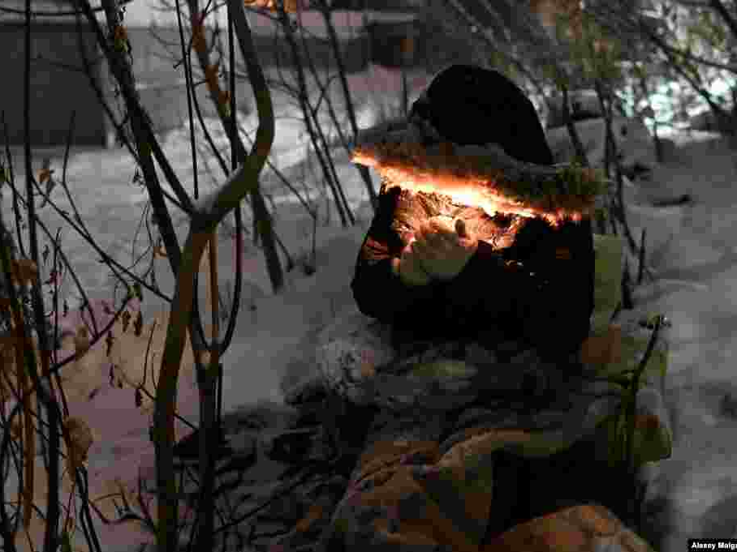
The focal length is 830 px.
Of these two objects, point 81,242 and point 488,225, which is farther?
point 81,242

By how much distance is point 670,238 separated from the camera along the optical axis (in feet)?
11.8

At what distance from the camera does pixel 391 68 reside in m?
11.3

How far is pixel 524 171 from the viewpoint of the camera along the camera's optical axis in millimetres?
1822

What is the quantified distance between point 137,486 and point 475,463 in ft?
3.50

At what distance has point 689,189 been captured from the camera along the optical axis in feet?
13.8

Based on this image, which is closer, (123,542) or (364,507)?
(364,507)

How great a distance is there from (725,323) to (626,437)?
964 millimetres

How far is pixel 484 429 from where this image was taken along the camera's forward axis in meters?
1.83

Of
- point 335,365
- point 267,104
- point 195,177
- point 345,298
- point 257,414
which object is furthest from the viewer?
point 345,298

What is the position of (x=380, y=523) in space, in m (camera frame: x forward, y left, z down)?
(1.54, -0.02, 0.46)

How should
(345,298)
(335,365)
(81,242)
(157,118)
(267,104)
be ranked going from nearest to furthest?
(267,104)
(335,365)
(345,298)
(81,242)
(157,118)

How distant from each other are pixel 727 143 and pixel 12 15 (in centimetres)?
572

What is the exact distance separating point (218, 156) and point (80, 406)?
101 centimetres

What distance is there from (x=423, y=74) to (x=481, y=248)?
8.21 metres

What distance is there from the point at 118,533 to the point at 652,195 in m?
3.19

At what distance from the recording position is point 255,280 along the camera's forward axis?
3.91 meters

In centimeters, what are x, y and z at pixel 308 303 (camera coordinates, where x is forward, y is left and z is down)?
(338, 24, 11)

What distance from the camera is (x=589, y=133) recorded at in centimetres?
443

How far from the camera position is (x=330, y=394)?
2141mm

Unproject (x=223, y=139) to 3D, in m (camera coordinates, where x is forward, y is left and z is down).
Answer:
(7.01, 1.23, -1.15)

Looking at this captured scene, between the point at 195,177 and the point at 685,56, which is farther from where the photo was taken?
the point at 685,56

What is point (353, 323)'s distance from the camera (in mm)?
2201
